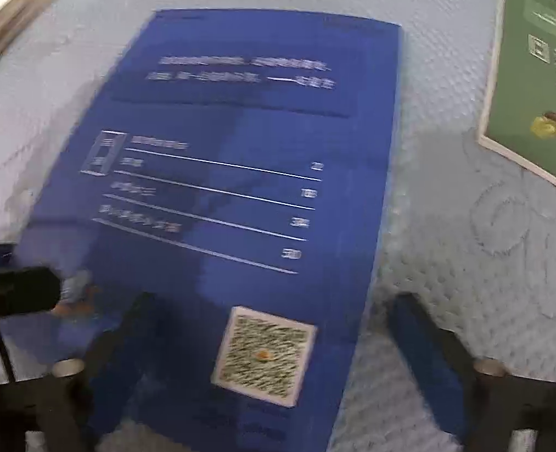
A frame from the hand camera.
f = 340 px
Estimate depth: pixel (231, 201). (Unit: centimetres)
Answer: 13.3 cm or so.
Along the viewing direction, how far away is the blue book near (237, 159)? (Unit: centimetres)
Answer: It's 13.9 cm away.
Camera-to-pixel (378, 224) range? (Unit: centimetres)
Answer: Pixel (378, 224) sits about 12.4 cm away.
